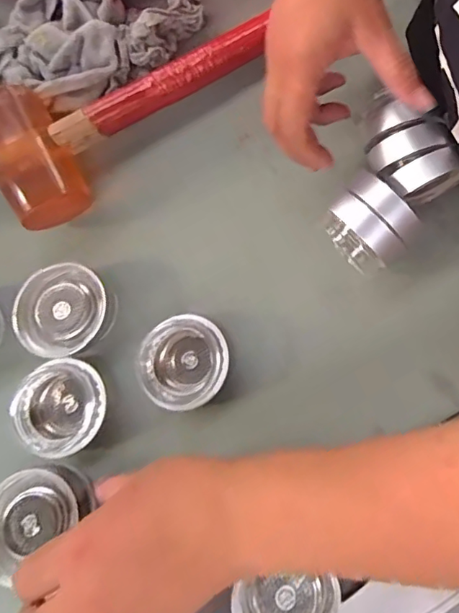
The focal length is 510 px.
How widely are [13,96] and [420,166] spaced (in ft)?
1.031

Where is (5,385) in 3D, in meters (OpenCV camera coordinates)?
(-0.157, 0.046, 0.452)

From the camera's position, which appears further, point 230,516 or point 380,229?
point 380,229

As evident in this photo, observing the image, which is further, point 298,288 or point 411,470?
point 298,288

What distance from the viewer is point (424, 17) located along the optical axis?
0.343 meters

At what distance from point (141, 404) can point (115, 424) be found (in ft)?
0.071

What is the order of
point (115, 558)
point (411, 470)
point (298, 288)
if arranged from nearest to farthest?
1. point (411, 470)
2. point (115, 558)
3. point (298, 288)

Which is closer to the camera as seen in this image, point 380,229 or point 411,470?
point 411,470

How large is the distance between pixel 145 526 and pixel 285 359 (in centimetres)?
13.6

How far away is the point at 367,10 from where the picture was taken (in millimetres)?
273

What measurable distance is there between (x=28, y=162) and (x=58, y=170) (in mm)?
21

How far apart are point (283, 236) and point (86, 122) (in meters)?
0.179

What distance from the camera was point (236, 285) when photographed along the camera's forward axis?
415 mm

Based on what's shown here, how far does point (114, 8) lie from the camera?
0.434 metres

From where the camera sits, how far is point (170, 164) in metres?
0.435

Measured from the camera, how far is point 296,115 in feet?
1.037

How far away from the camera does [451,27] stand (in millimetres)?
244

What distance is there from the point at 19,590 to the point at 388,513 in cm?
20.8

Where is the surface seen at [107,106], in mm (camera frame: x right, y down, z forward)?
(-95, -163, 412)

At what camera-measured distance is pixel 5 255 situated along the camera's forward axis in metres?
0.459

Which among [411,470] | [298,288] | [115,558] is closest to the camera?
[411,470]

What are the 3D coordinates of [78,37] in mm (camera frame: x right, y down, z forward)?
(-121, -221, 410)

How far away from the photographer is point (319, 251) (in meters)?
0.404
